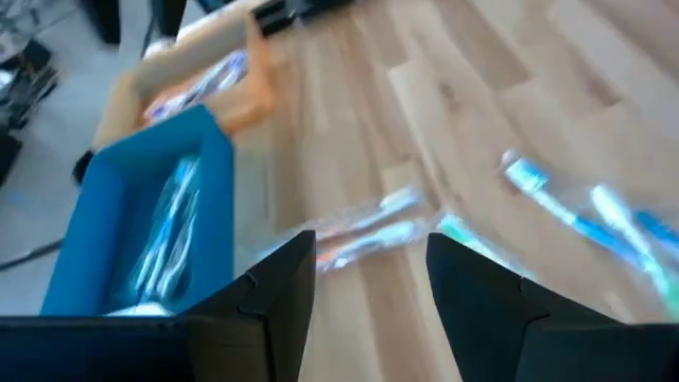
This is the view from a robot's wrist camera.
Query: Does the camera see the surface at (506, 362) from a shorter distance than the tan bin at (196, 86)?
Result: yes
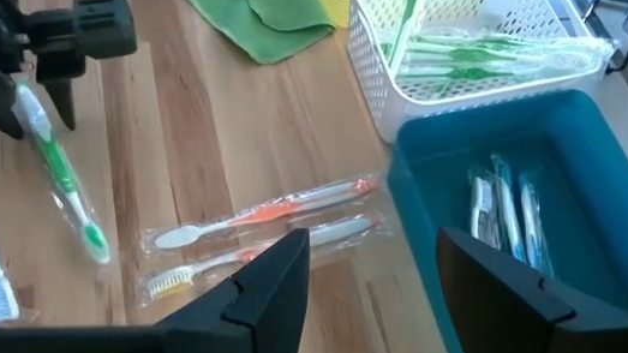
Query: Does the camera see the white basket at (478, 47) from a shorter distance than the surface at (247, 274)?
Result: no
